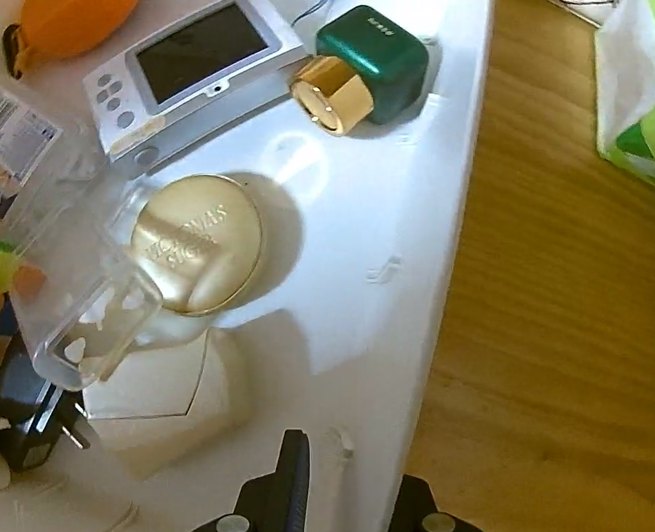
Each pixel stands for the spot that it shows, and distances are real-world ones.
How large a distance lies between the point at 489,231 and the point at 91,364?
173 millimetres

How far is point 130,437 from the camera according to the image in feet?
0.36

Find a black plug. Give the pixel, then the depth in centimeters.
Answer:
(29, 418), 11.3 centimeters

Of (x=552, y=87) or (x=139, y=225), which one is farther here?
(x=552, y=87)

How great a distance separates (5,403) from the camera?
113mm

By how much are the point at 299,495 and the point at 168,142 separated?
0.436ft

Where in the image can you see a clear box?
(81, 287)

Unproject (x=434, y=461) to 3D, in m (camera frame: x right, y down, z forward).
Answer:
(0.047, 0.084, 0.169)

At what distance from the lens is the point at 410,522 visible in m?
0.07

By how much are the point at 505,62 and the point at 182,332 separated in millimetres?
223

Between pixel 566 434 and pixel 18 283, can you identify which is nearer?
pixel 18 283

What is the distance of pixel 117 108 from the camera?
149 millimetres

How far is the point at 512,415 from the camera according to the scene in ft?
0.57

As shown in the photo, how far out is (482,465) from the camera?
0.17 metres

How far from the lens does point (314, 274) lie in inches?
5.51

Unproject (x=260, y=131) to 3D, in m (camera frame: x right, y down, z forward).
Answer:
(-0.024, -0.049, 0.150)

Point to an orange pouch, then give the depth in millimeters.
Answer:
(84, 7), 159 millimeters

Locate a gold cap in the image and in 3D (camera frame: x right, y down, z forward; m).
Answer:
[336, 93], at (0.003, -0.055, 0.127)

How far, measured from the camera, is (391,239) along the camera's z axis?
144mm

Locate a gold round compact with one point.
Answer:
(198, 245)

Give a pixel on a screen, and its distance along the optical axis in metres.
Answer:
(191, 72), 0.149 metres

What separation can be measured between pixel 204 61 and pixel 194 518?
16.6cm
